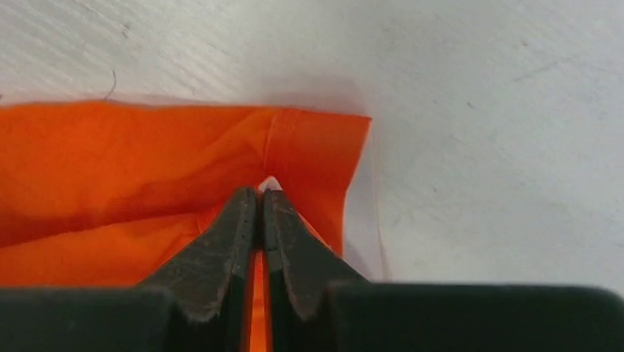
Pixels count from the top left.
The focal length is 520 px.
I'd like to know the distance between the spot at (451, 175) and the spot at (57, 92). Answer in cm.
Answer: 14.2 centimetres.
Is the spot at (123, 249) less than 28 centimetres from the camera?
Answer: Yes.
Distance of the spot at (473, 56) from the lens? Answer in cm.
Answer: 17.1 centimetres.
What depth would a depth sensor at the camera report for the spot at (181, 214)? Answer in cm.
Answer: 18.6 centimetres.
How far away does the spot at (357, 42) sit from the point where this was shot? Answer in cm.
Answer: 16.7 centimetres.
please estimate depth for the spot at (593, 68)
Answer in cm.
Answer: 17.4 centimetres.
What's the range from the camera to the spot at (57, 92)? Answer in cm.
Answer: 17.0 centimetres.
For the log: distance between the spot at (181, 214) and the spot at (123, 249)? Answer in cm.
Answer: 2.4 centimetres.
